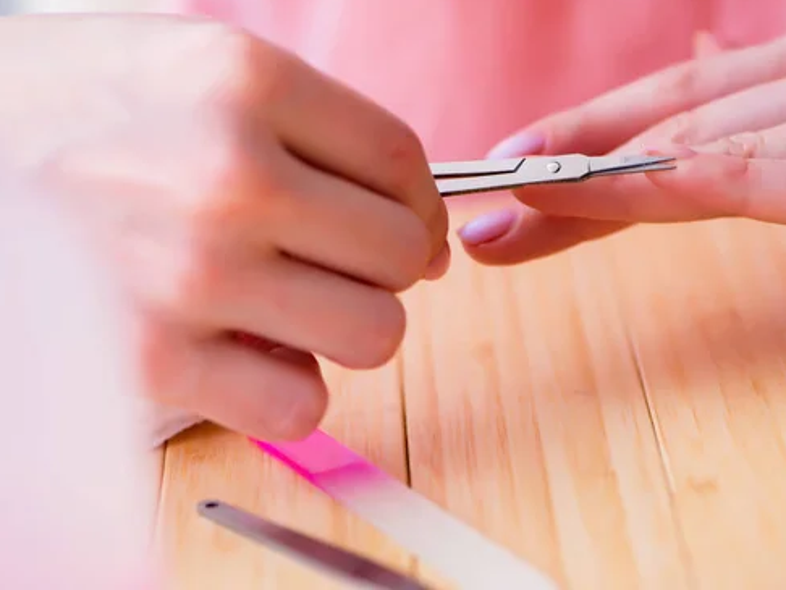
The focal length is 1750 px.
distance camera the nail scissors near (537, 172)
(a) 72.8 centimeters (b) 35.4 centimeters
(b) 35.4 centimeters
